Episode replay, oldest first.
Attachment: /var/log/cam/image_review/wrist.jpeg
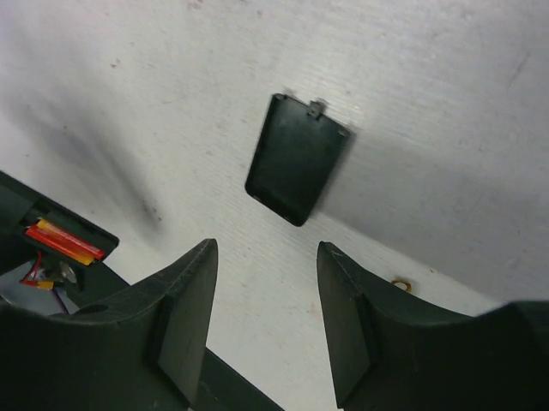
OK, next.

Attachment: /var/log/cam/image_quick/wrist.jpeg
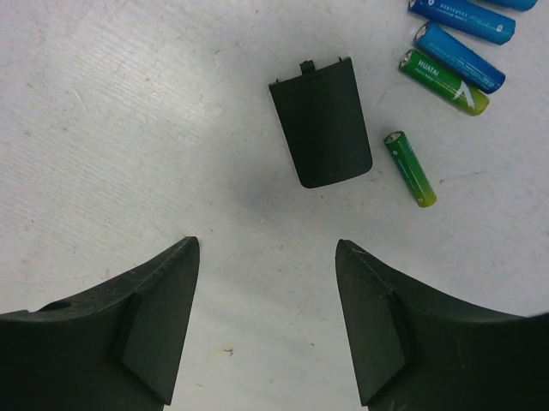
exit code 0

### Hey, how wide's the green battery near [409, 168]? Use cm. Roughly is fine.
About 1 cm

